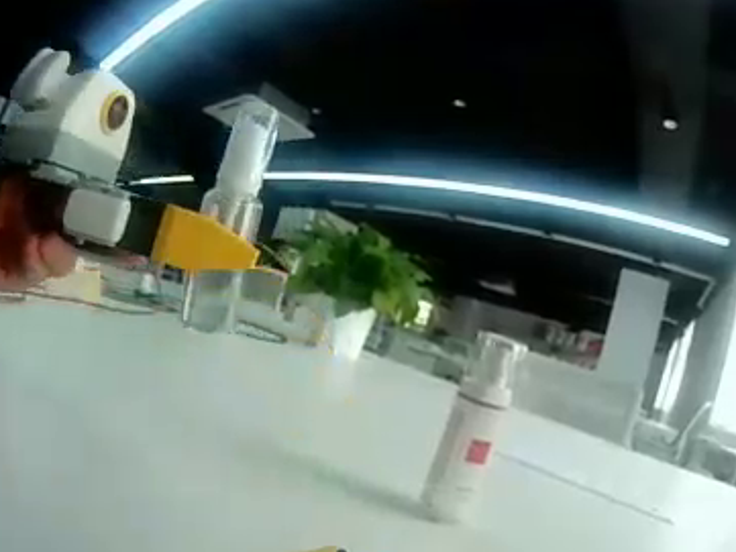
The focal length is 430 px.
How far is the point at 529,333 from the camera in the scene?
16.808 feet

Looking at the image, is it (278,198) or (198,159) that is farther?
(278,198)

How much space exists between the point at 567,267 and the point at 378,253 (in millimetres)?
4764

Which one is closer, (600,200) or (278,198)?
(600,200)

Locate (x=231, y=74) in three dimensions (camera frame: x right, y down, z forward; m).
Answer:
(-1.189, -1.857, 3.474)

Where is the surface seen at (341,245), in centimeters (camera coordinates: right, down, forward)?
(-5.9, -6.9, 97.1)

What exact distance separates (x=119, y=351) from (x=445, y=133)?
355.2cm

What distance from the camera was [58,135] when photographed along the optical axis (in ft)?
0.588

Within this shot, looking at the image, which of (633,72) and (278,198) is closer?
(633,72)

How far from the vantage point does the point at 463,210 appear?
16.133 feet

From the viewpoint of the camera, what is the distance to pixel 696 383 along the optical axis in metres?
3.455

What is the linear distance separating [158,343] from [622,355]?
5113 millimetres

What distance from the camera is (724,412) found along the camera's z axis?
2.521 m

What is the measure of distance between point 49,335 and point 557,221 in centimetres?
474.4

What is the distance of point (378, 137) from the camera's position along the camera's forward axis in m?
3.977

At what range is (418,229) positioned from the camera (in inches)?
216.12

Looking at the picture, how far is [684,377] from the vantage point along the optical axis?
3937mm
